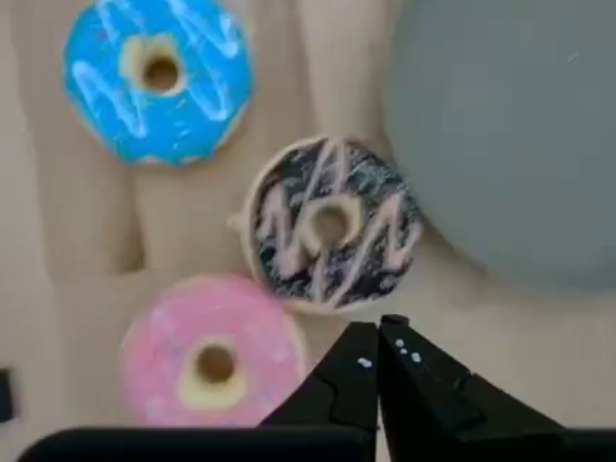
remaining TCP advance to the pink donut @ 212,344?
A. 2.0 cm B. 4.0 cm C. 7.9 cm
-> C
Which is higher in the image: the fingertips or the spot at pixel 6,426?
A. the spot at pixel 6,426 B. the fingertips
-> B
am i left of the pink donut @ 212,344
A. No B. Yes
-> A
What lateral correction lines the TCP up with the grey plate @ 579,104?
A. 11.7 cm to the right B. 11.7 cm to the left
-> A
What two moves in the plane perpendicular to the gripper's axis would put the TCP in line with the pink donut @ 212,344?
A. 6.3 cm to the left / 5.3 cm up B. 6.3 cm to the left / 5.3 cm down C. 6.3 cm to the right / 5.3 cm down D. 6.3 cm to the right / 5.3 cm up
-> B
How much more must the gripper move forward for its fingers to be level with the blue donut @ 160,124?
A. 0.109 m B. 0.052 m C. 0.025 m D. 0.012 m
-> A
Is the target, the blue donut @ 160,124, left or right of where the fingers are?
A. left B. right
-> A
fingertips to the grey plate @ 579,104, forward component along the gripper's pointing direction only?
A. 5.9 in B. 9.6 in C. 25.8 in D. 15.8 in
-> A
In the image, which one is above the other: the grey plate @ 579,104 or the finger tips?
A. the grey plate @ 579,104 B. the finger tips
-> A
